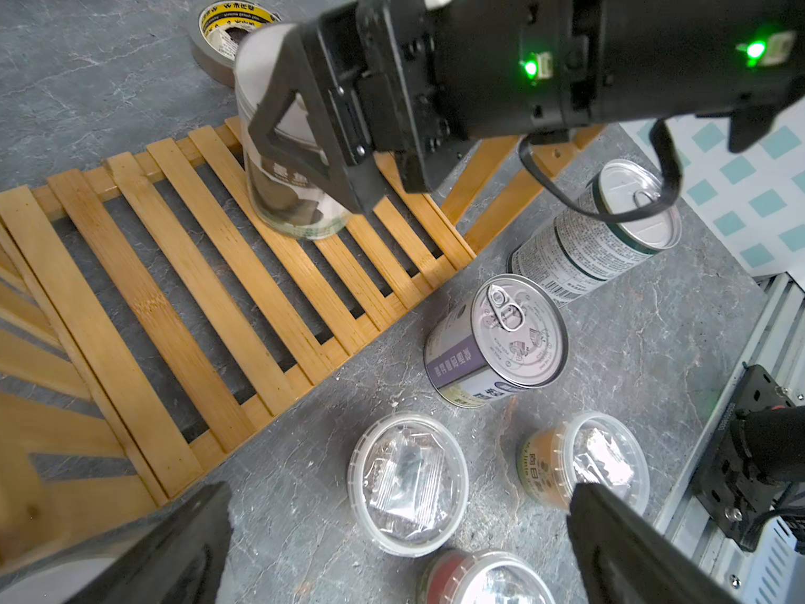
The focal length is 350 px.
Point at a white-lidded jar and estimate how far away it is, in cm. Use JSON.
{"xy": [407, 462], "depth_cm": 20.1}
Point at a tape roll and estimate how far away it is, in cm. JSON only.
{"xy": [220, 22], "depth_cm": 34.4}
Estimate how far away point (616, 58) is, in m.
0.112
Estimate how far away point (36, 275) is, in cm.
21.5
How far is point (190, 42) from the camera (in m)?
0.336
